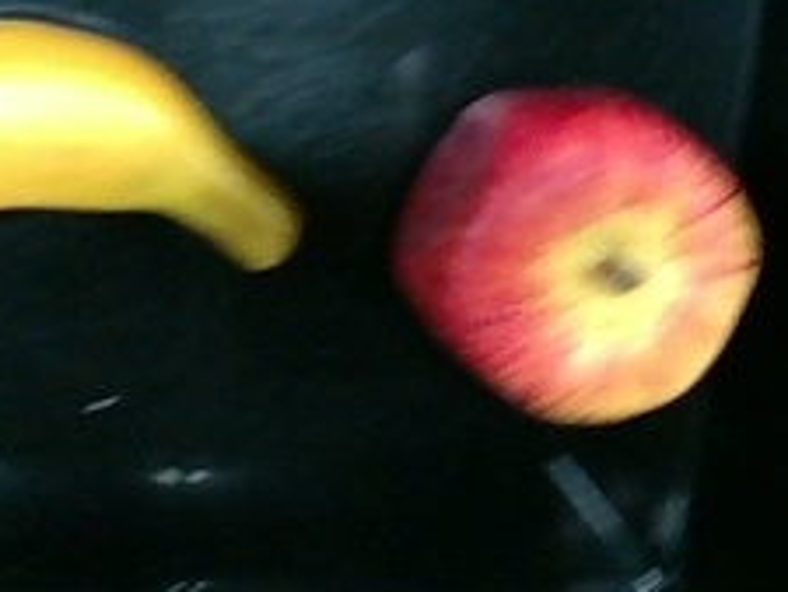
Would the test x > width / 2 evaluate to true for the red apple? yes
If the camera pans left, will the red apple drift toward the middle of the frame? no
